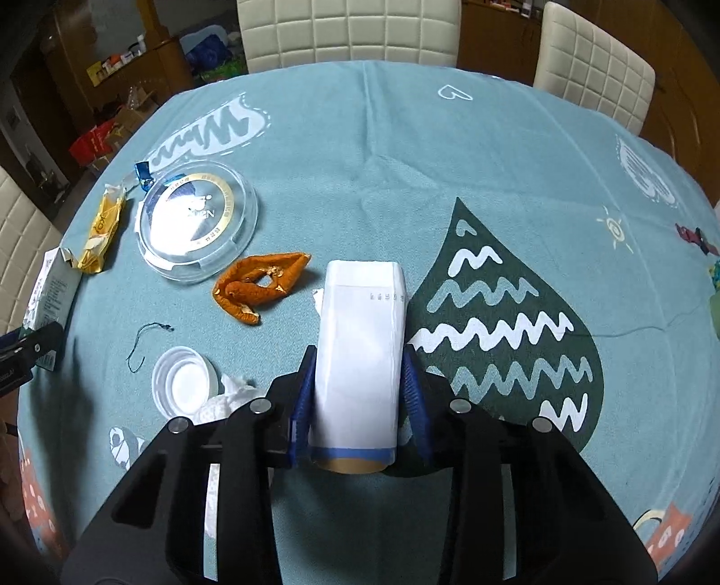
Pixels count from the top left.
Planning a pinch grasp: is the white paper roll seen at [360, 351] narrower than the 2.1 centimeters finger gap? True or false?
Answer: False.
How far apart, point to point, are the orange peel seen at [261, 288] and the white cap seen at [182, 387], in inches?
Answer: 3 inches.
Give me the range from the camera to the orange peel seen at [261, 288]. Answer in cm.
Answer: 14 centimeters.
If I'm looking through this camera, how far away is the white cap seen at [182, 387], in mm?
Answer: 120 millimeters.
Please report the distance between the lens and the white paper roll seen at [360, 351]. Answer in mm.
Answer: 103 millimeters.
